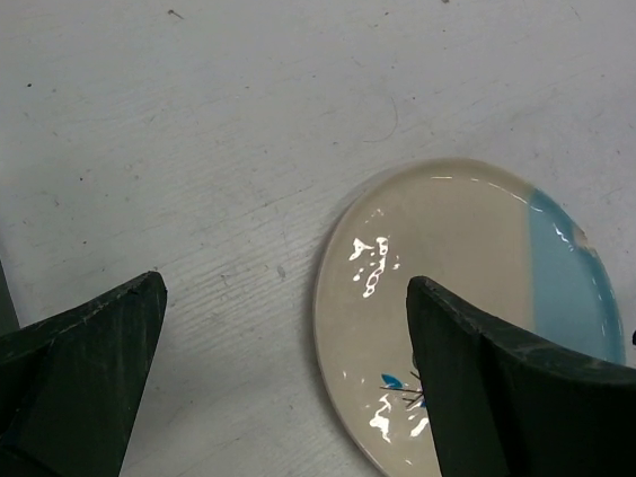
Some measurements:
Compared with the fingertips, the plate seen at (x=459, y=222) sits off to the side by 0.111 m to the right.
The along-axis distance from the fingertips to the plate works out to 0.111 m.
